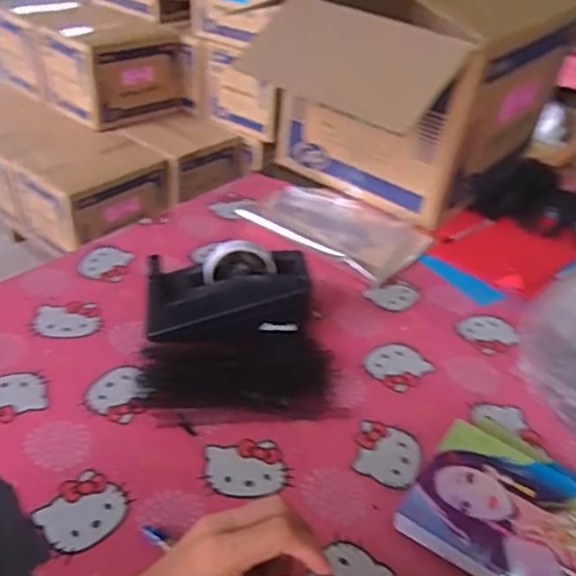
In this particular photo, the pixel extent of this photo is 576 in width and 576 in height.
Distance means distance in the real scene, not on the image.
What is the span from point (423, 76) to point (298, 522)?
939 millimetres

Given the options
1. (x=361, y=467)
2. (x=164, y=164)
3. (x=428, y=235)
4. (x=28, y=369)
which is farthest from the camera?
(x=164, y=164)

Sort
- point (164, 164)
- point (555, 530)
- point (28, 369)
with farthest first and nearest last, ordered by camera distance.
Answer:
1. point (164, 164)
2. point (28, 369)
3. point (555, 530)

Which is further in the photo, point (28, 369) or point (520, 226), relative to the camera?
point (520, 226)

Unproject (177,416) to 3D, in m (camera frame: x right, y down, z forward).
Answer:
(-0.122, 0.142, 0.637)

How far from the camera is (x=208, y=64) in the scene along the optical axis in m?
2.469

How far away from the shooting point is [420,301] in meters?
0.864

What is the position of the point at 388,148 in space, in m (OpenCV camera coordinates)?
(0.161, -0.225, 1.001)

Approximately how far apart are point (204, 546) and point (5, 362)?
452 millimetres

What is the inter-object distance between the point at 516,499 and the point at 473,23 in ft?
2.906

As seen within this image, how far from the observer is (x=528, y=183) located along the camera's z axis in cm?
113.7

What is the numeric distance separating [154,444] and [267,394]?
0.142 m

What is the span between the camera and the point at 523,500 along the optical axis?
564mm

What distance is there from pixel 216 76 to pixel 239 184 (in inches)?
56.80

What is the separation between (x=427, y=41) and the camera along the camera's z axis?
41.83 inches

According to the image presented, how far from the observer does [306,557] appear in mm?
346

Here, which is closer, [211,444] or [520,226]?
[211,444]

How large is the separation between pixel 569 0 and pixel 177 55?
1736 millimetres

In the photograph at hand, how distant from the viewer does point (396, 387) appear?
71.9 cm

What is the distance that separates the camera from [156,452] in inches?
23.63

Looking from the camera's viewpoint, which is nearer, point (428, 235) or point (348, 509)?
point (348, 509)

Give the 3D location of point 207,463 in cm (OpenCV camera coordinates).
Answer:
(-8.3, 18.2, 59.6)

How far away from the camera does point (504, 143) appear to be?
1.103 m
